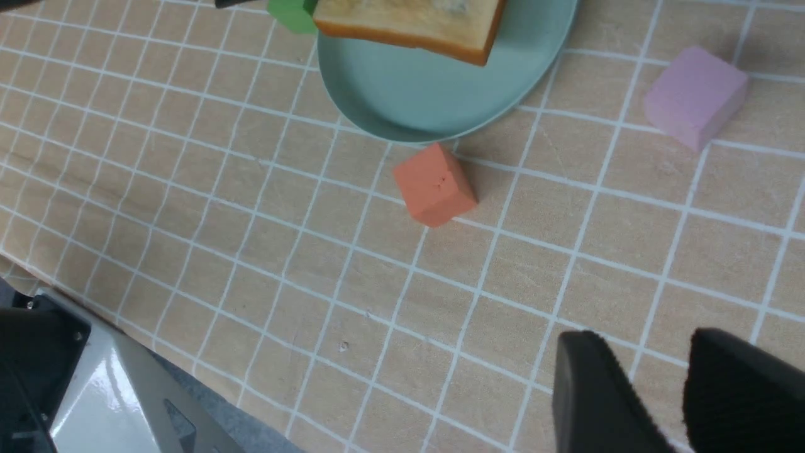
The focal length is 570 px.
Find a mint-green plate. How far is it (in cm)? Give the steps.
Position in the image: (412, 95)
Edge pixels: (329, 96), (556, 56)
Size in the image = sqrt((556 - 329)^2 + (96 - 56)^2) = 230 px
True size ≈ 15.7 cm
Depth = focal length * true size / size in the image = 570 * 15.7 / 230 = 38.9 cm
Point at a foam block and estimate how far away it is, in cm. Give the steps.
Position in the image: (694, 99)
Edge pixels: (662, 73), (728, 119)
Size in the image = sqrt((728 - 662)^2 + (119 - 73)^2) = 80 px
True size ≈ 4.2 cm
Depth = focal length * true size / size in the image = 570 * 4.2 / 80 = 29.9 cm
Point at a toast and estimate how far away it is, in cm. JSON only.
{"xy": [448, 27], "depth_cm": 34.5}
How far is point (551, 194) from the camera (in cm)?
34.3
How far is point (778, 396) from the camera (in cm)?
8.9
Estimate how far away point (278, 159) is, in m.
0.439
